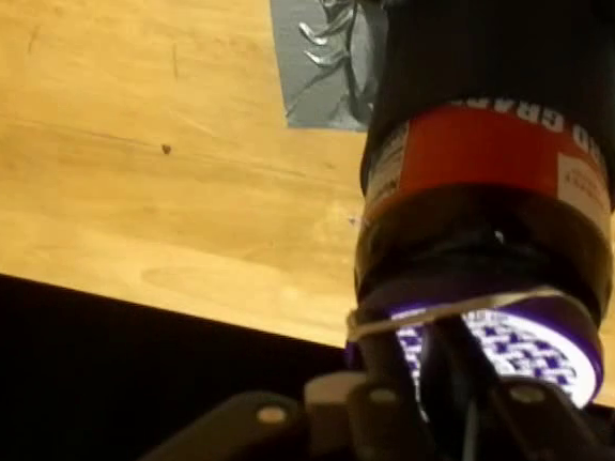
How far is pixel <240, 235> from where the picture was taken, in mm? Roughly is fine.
Roughly 402mm.
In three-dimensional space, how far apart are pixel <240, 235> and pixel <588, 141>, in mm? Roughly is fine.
That's roughly 215mm.
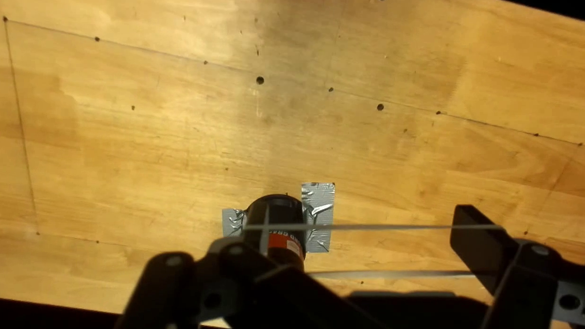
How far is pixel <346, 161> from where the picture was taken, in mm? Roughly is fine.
Roughly 478mm.
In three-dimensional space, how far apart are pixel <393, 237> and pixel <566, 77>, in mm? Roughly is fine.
That's roughly 308mm.
